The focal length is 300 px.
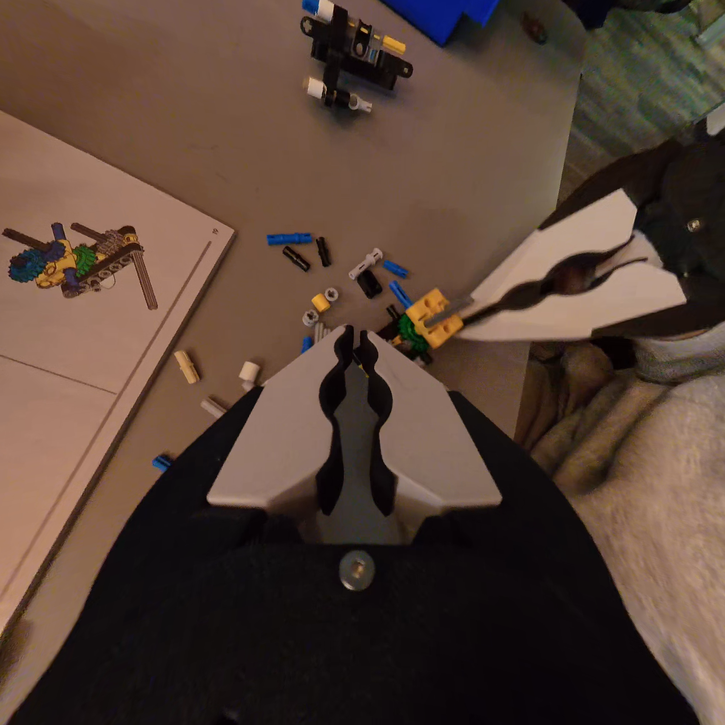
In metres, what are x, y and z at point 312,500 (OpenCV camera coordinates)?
(-0.011, 0.031, 0.069)

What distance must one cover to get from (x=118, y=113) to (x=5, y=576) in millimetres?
203

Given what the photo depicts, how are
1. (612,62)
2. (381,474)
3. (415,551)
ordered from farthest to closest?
(612,62) → (381,474) → (415,551)

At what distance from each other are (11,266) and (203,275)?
0.069 metres

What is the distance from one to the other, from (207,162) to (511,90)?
268mm

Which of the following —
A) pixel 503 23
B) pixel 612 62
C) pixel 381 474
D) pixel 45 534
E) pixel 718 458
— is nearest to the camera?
pixel 381 474

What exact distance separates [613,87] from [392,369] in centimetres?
268.8

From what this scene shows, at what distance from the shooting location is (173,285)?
5.59 inches

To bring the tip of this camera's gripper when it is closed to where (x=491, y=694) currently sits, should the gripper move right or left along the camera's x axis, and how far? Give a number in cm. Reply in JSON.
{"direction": "right", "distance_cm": 1.6}

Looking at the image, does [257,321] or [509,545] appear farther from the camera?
[257,321]

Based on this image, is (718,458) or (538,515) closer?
(538,515)

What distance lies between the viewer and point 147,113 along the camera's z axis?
15.6cm

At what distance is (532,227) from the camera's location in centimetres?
24.0

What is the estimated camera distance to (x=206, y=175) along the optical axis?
161mm

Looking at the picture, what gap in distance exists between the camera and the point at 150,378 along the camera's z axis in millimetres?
133

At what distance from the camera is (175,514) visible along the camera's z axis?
62mm

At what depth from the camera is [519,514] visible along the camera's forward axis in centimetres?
6.2

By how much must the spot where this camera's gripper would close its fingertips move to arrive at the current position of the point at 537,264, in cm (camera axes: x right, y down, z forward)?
(8.8, -3.5, 0.0)

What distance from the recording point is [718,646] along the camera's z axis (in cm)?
13.7

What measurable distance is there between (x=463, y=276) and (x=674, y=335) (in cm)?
11.1

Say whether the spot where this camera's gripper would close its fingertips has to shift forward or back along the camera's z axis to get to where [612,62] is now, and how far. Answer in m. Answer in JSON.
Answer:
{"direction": "forward", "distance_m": 1.642}

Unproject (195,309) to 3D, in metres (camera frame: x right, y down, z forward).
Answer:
(-0.081, -0.026, 0.148)

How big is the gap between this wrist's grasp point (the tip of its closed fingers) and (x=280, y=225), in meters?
0.079

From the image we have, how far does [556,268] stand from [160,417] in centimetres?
20.1

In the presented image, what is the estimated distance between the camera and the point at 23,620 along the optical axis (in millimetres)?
109

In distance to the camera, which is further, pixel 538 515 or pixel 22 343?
pixel 22 343

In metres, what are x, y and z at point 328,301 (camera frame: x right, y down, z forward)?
(-0.019, -0.033, 0.166)
